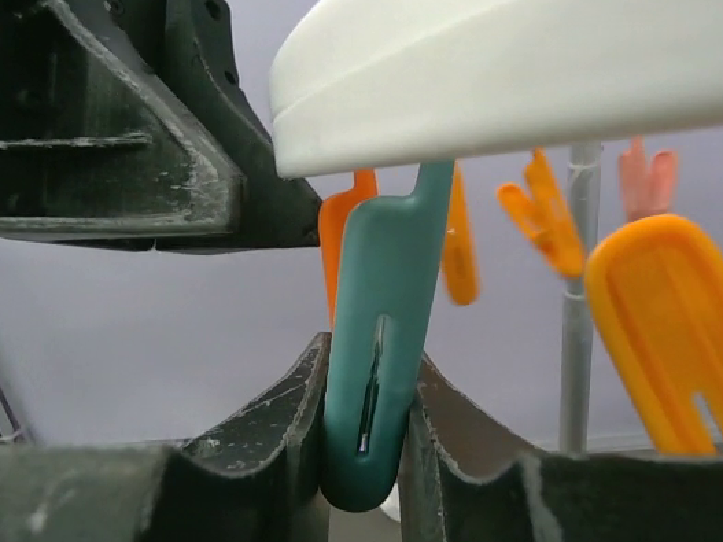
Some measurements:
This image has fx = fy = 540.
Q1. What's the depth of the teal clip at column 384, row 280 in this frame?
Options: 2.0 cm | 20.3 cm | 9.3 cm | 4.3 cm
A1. 9.3 cm

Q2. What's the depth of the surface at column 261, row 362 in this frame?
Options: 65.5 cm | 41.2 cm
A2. 65.5 cm

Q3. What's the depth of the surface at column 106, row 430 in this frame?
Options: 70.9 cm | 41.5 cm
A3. 70.9 cm

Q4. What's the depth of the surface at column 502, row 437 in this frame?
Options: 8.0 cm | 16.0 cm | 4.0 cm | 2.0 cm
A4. 8.0 cm

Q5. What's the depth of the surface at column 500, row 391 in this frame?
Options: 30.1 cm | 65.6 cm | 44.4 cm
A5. 65.6 cm

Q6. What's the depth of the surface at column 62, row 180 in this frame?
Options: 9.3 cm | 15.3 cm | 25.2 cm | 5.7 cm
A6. 15.3 cm

